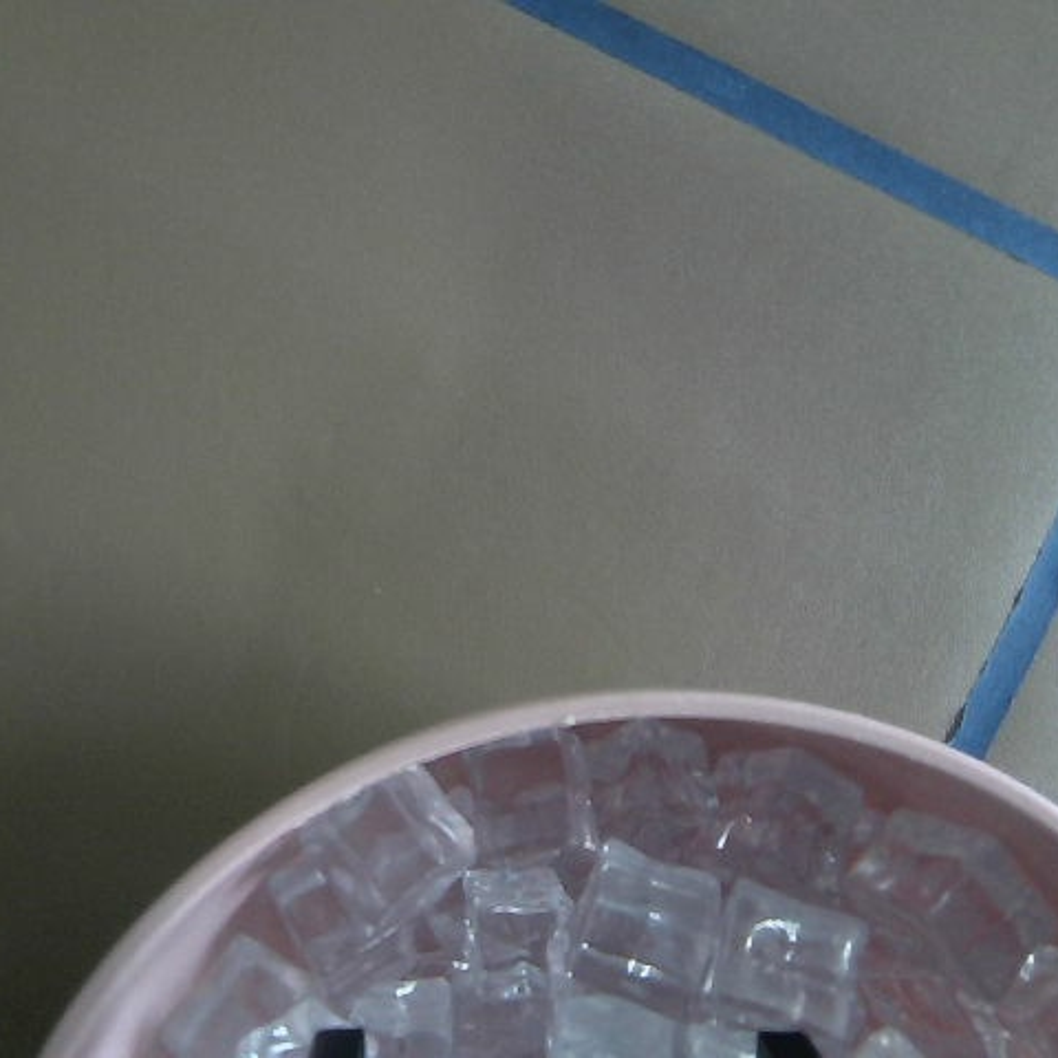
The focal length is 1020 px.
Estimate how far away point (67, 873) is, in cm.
24.0
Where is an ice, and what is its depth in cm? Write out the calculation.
Pixel: (649, 913)
Opposite edges: (577, 905), (710, 952)
Span in the image = √((710 − 577)² + (952 − 905)²) = 141 px
True span ≈ 2.6 cm
Depth = focal length × true span / span in the image = 1020 × 2.6 / 141 = 18.8 cm
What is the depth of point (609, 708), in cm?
14.1
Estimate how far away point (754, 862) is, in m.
0.19
